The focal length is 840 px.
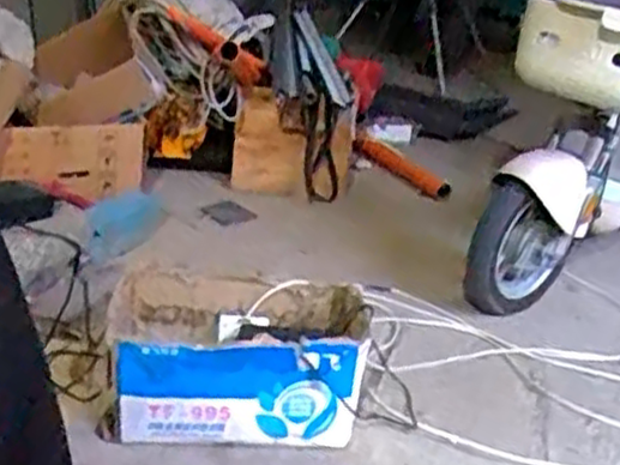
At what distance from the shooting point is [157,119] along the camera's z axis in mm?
2446

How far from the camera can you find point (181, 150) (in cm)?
251.9

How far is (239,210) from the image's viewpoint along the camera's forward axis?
7.426 ft

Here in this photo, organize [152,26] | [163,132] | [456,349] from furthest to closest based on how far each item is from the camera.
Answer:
[163,132], [152,26], [456,349]

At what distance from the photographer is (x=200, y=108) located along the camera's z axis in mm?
2422

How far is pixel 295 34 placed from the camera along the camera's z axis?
265.9cm

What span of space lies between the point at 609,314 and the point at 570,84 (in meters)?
0.63

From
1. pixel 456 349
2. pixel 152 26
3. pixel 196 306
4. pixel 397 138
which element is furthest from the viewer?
pixel 397 138

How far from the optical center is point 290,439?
1.27m

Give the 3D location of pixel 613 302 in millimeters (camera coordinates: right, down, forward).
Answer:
(712, 165, 2010)

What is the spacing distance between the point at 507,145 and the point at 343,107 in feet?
2.29

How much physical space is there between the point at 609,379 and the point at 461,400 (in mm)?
347

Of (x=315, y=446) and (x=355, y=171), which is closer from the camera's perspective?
(x=315, y=446)

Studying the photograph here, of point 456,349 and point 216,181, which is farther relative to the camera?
point 216,181

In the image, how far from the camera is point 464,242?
92.46 inches

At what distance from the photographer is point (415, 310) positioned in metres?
1.86

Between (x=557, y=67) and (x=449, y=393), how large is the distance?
25.84 inches

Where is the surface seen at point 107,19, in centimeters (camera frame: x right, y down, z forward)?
(-55.2, -58.0, 226.5)

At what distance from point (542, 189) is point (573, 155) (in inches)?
5.06

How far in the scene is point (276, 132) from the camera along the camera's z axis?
7.674 ft

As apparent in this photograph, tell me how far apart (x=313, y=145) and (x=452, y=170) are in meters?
0.61

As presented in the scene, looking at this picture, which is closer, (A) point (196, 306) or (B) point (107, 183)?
(A) point (196, 306)

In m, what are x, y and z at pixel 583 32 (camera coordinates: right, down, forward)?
(0.488, -0.357, 1.530)
